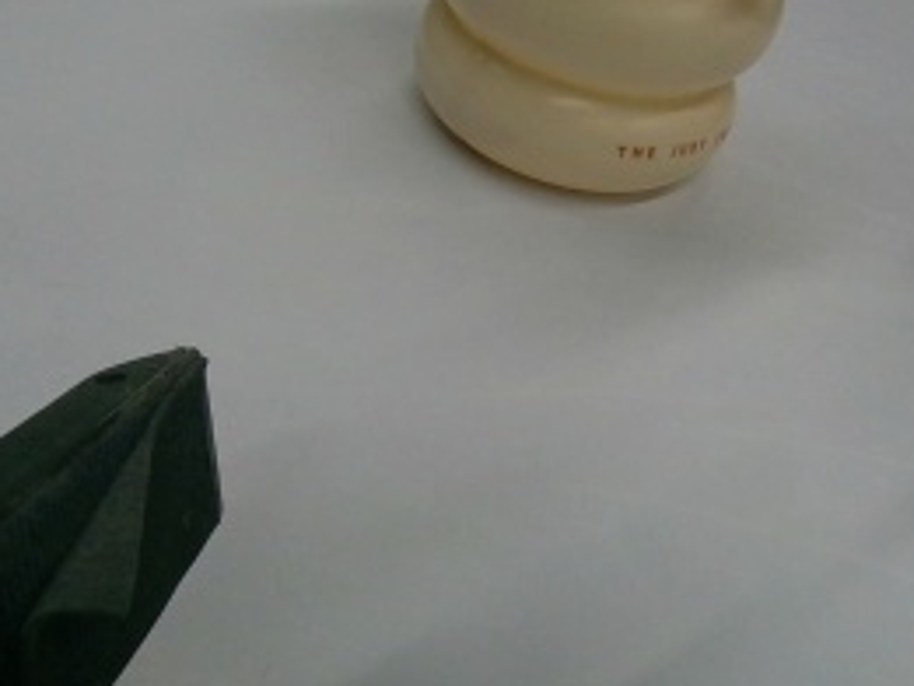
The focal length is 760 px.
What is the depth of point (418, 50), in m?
0.223
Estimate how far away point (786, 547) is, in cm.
15.6
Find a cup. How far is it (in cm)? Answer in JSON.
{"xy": [597, 57], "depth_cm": 19.0}
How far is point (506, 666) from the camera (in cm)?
12.7
